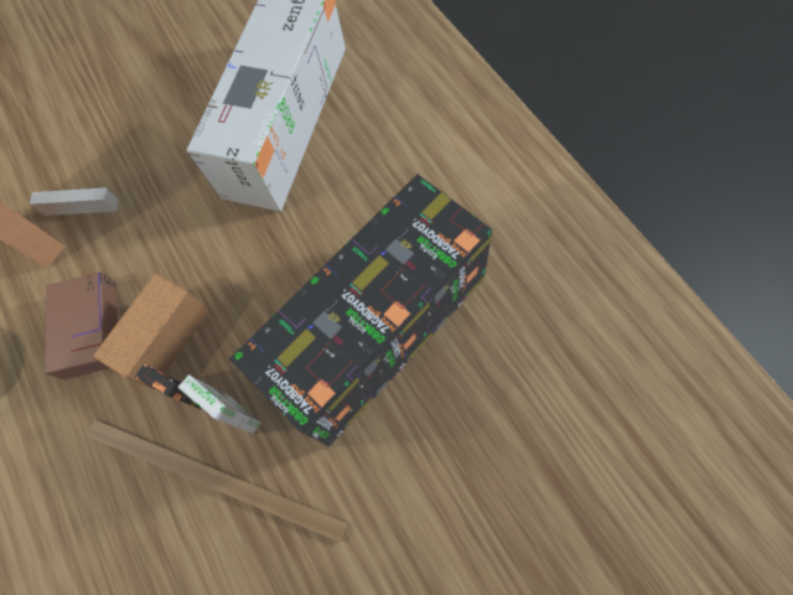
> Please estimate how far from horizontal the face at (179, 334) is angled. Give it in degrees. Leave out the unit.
90
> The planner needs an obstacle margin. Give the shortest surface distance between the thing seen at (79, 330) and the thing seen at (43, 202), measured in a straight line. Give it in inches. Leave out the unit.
2.7
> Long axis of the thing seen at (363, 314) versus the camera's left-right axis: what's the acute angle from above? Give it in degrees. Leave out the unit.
47
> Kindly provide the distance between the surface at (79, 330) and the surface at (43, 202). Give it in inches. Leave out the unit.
5.2
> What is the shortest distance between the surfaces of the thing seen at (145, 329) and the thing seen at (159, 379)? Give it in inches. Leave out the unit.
0.5
